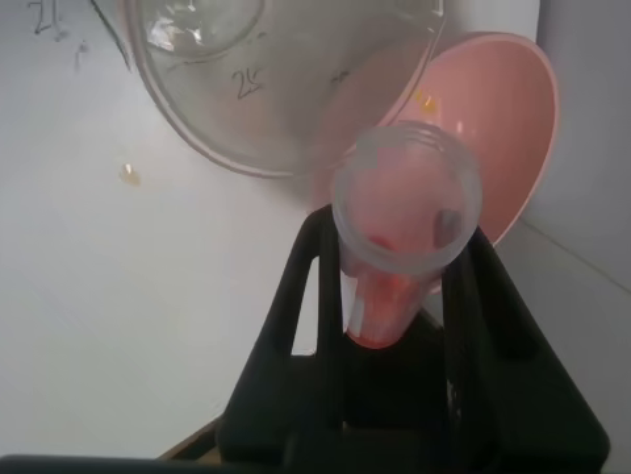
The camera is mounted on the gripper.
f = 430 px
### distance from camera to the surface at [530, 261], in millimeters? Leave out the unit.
441

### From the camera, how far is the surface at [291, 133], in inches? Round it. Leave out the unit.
9

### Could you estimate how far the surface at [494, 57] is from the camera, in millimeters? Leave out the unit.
199

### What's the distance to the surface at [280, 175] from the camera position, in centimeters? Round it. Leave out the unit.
25

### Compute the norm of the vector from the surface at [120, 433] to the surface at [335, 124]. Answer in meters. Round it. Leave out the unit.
0.26

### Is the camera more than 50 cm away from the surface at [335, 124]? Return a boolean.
False

